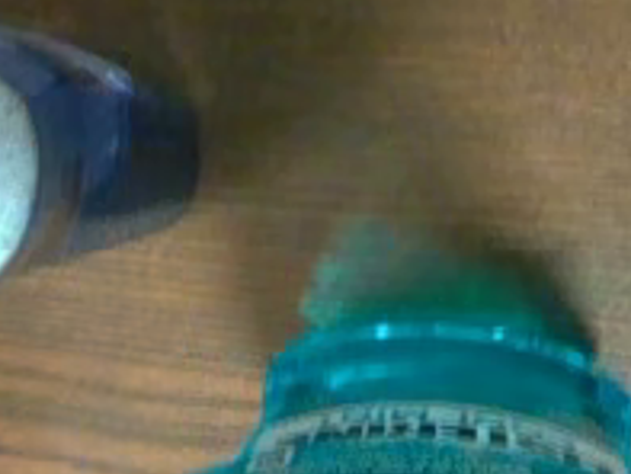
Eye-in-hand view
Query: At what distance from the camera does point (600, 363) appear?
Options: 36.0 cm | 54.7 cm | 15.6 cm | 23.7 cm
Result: 23.7 cm
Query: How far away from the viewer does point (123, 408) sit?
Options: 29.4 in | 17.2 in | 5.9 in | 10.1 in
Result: 10.1 in
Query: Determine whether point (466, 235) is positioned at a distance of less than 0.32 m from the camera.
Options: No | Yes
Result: Yes
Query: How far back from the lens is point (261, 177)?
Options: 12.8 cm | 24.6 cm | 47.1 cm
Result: 24.6 cm
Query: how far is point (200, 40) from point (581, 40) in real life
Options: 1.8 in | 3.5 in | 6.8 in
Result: 3.5 in
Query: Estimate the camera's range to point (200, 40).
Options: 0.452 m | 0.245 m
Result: 0.245 m
